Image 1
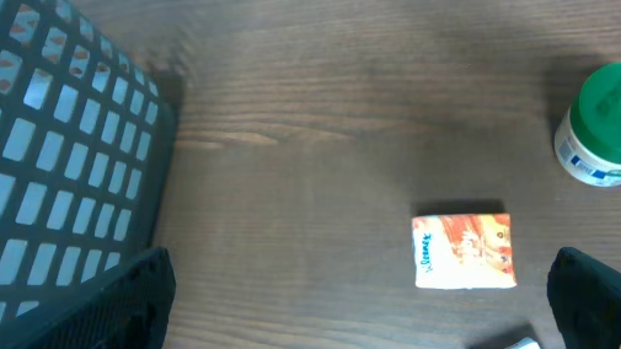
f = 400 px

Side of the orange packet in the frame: right.
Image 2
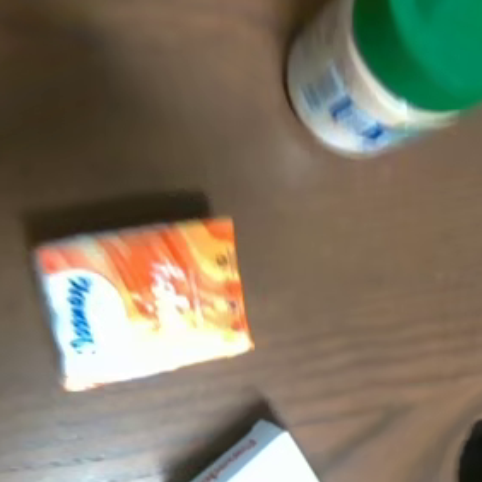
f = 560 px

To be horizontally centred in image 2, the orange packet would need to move right.
